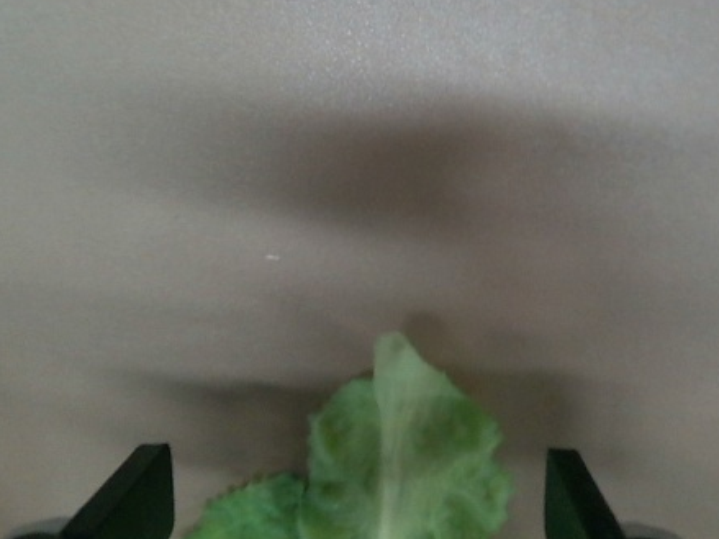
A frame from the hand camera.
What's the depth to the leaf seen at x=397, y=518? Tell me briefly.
Looks like 0.190 m.
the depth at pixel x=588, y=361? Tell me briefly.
The depth is 0.181 m.
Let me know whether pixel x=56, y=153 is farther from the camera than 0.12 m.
Yes
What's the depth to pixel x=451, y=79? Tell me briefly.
0.166 m, roughly.
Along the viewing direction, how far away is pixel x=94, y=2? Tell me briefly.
About 0.174 m from the camera.
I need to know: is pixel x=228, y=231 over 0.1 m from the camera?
Yes
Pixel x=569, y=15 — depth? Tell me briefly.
It's roughly 0.157 m from the lens.
